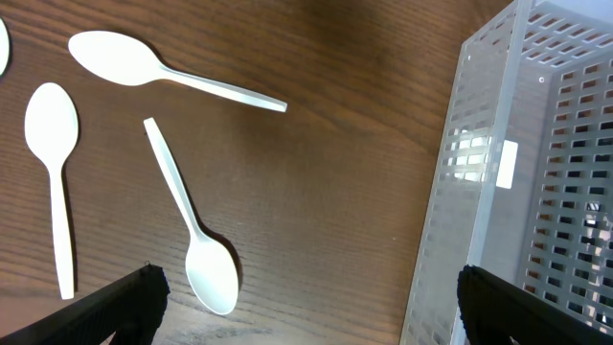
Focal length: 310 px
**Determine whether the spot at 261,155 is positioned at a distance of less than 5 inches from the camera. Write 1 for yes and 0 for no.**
0

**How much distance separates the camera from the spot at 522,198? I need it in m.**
The camera is 0.300 metres from the spot at 522,198.

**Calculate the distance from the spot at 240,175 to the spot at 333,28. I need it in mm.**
Straight line: 156 millimetres.

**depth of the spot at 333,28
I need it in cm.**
27.9 centimetres, roughly.

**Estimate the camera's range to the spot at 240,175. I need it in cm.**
Estimated at 26.6 centimetres.

